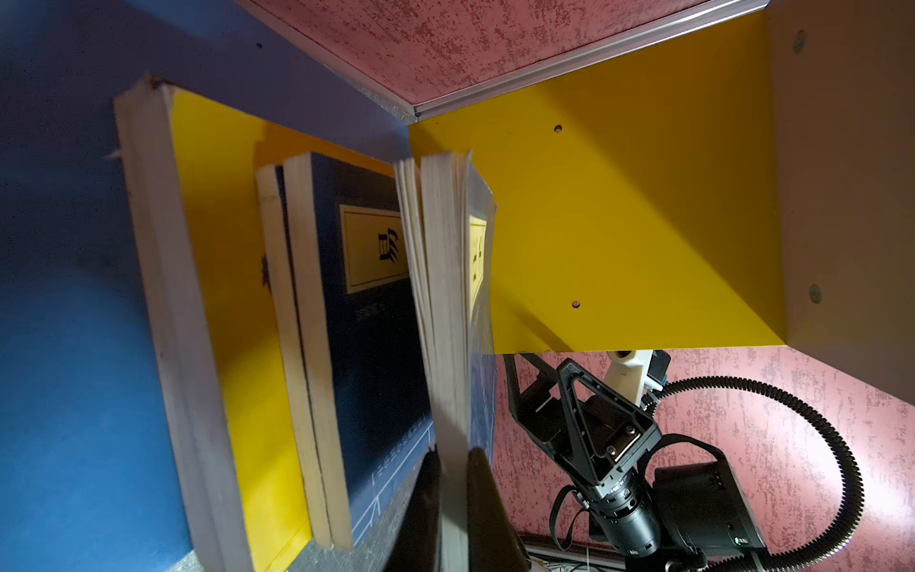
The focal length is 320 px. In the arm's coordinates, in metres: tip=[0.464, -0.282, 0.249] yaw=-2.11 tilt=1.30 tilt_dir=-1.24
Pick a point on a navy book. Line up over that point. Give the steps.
Navy book: pixel (445, 297)
Going straight down, the gripper lands at: (326, 462)
Error right in the image ≈ -0.026 m (measured parallel to the ground, though from here the point appears right of the landing spot)
Error up in the image ≈ 0.041 m
Image right, in the arm's axes = (cos(yaw), sin(yaw)) = (cos(-2.11), sin(-2.11)) = (-0.513, -0.858)
Image up, in the arm's axes = (-sin(yaw), cos(yaw)) = (0.858, -0.513)
Move = error right * image right + error up * image up = -0.026 * (-0.513, -0.858) + 0.041 * (0.858, -0.513) = (0.049, 0.001) m
New position = tip + move = (0.464, -0.282) + (0.049, 0.001) = (0.513, -0.281) m
Length of the move = sqrt(0.049^2 + 0.001^2) = 0.049 m
Already lined up (within 0.02 m)? 0.049 >= 0.02, so no
